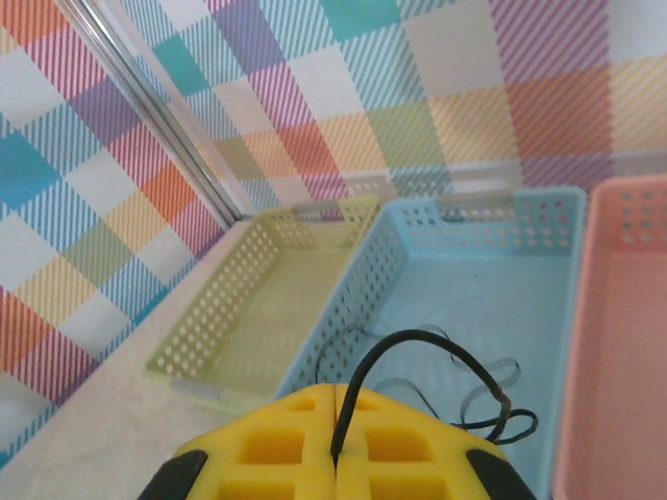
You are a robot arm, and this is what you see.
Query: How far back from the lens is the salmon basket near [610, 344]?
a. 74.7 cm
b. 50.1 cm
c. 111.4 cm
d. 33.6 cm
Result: d
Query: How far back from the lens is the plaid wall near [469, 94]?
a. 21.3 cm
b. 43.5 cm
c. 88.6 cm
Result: b
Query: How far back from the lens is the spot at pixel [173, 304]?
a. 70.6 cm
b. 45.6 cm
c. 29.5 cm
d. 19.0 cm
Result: a
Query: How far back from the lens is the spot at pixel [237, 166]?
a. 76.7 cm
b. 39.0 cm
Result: a
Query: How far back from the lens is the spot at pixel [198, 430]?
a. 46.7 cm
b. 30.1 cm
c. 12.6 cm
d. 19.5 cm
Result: a
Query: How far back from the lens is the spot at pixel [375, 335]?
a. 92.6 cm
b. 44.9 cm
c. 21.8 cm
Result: b
